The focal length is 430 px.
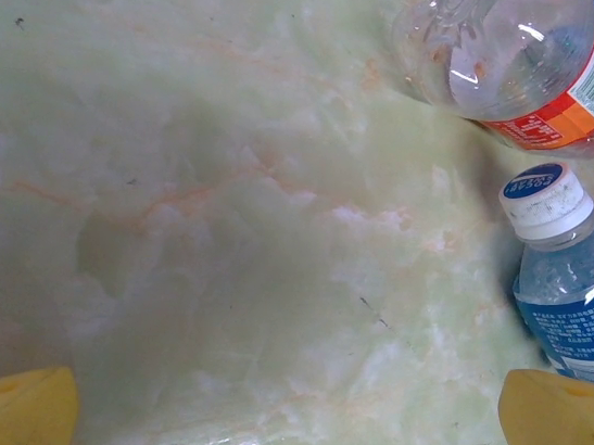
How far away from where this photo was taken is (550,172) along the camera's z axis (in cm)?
18.2

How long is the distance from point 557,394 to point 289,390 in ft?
0.249

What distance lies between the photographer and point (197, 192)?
0.389ft

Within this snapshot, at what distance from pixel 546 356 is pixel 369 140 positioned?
16.5 cm

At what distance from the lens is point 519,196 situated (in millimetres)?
183

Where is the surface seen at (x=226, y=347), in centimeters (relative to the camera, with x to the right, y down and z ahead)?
(-2.0, 3.5, 11.9)

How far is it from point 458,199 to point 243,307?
120 millimetres

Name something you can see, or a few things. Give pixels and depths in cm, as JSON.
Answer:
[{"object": "orange-labelled bottle", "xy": [510, 58], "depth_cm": 14.6}, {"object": "blue-labelled bottle", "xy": [586, 307], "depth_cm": 17.5}]

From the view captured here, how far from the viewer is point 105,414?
9.8 cm

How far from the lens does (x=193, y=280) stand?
0.115m

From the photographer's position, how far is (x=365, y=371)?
5.94 inches

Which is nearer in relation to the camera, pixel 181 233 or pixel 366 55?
pixel 181 233

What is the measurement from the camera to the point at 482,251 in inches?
8.02

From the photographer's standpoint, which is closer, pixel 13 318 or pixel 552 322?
pixel 13 318

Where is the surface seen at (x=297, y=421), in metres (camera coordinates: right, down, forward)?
(0.000, 0.062, 0.131)

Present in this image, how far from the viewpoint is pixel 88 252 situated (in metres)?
0.100

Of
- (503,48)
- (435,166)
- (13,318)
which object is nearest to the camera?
(13,318)

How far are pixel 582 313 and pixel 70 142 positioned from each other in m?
0.196
